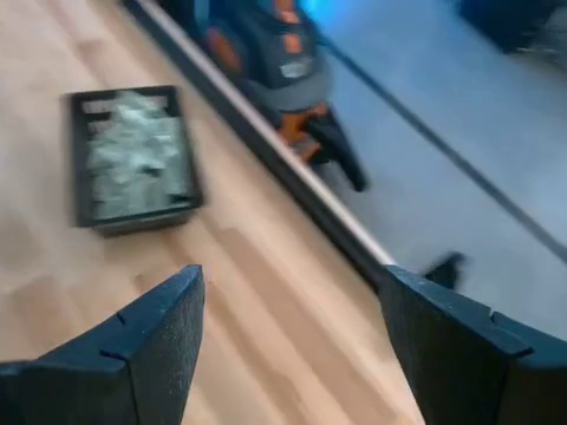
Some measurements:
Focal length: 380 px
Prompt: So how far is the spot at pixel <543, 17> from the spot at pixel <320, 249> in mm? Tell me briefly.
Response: Estimated: 2596 millimeters.

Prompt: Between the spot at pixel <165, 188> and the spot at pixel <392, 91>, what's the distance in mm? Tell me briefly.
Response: About 1882 millimeters apart.

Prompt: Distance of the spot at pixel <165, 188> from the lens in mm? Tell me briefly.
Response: Estimated at 368 millimeters.

